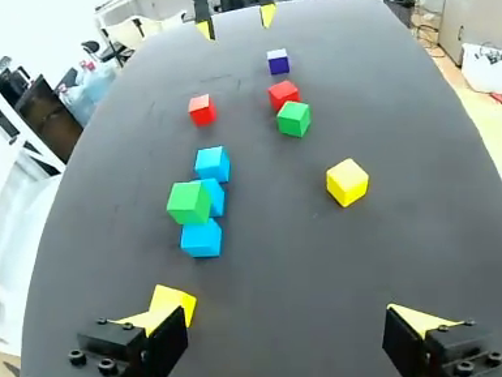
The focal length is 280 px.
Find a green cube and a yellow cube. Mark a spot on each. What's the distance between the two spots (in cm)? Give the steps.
Green cube: at (188, 205), depth ≈ 23.3 cm
Yellow cube: at (347, 181), depth ≈ 25.3 cm
Difference across the image ≈ 14.6 cm
Depth difference = 25.3 - 23.3 = 2.0 cm
Distance = √(difference across the image² + depth difference²) = √(14.6² + 2.0²) = 14.7 cm
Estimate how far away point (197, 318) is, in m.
0.240
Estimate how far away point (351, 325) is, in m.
0.219
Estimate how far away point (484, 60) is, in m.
1.220
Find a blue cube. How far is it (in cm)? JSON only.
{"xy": [200, 238], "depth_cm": 24.8}
